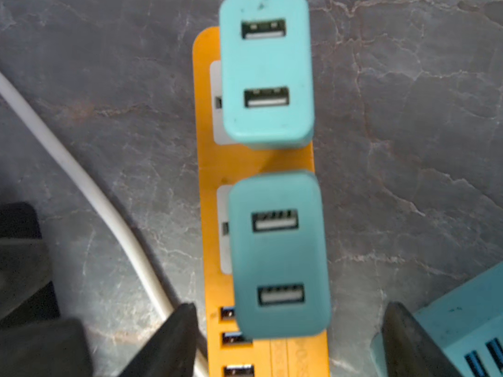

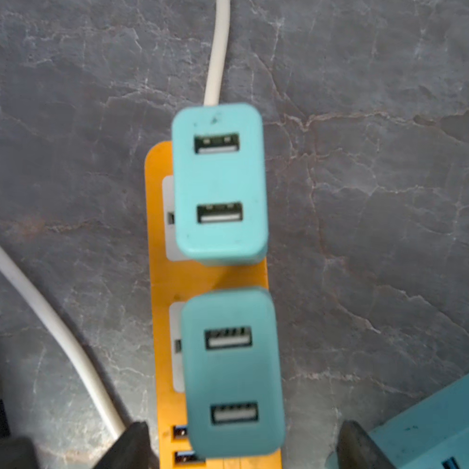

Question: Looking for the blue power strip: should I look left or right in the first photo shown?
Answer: right

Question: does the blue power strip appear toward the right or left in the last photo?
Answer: right

